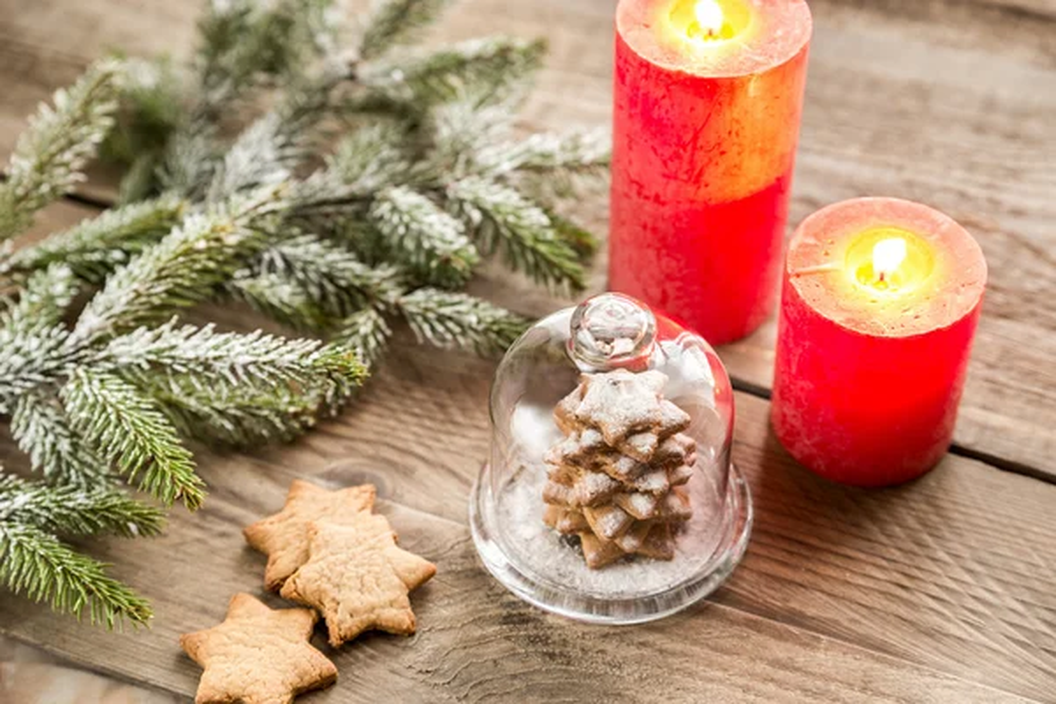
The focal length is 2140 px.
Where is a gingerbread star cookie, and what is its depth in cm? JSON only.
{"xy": [358, 578], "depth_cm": 75.7}
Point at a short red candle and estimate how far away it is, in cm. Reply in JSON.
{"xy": [873, 340], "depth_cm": 74.7}
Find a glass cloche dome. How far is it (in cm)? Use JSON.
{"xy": [611, 467], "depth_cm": 74.3}
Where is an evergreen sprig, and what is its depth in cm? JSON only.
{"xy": [132, 435], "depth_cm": 75.0}
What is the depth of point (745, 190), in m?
0.80
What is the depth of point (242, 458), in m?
0.82
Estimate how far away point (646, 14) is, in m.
0.79
